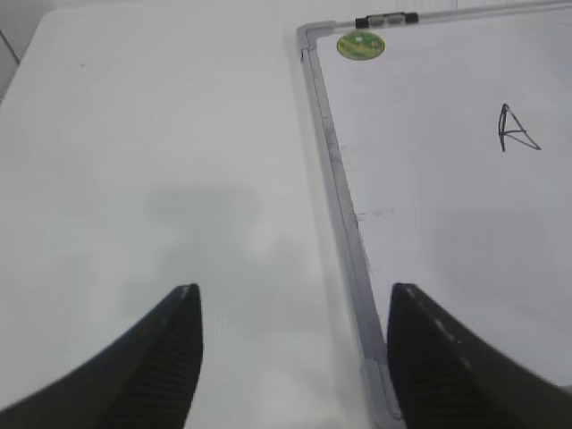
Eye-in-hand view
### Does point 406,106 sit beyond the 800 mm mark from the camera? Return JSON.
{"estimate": false}

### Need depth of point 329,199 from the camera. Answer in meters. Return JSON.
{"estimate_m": 0.379}

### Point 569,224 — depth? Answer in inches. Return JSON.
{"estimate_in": 13.7}

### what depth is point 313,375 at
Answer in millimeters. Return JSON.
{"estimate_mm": 294}

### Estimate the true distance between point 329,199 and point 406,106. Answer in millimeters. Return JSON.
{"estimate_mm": 136}

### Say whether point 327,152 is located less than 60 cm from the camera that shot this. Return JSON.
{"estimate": true}

